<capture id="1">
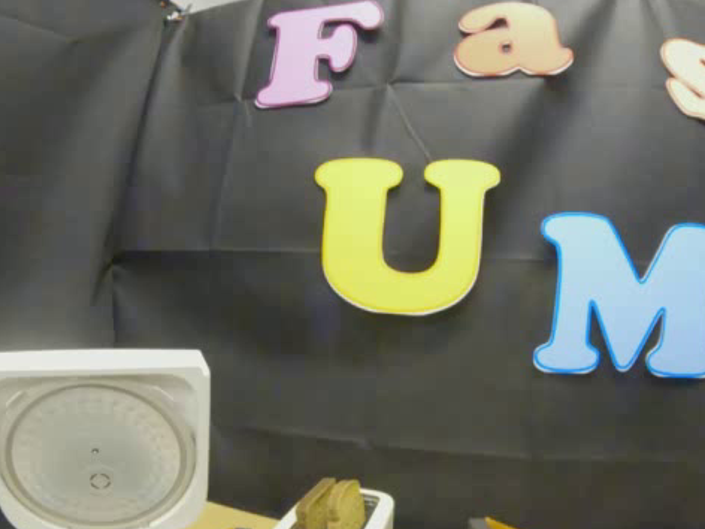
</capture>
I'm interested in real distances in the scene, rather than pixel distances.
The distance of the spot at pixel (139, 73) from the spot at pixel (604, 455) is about 1.547 m.
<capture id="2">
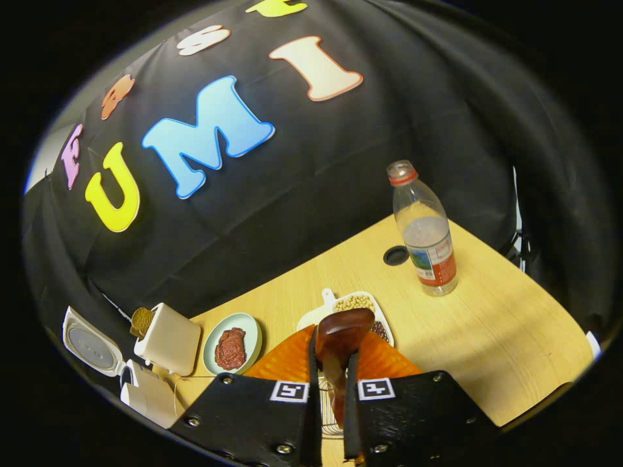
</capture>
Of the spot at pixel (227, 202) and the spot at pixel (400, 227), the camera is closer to the spot at pixel (400, 227).
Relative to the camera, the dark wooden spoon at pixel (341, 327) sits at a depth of 0.082 m.
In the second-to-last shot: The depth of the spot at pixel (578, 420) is 0.752 m.
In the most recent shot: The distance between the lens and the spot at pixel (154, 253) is 0.600 m.
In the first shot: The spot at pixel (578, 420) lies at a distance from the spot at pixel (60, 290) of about 1.130 m.
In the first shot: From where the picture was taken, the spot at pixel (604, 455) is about 0.725 m away.
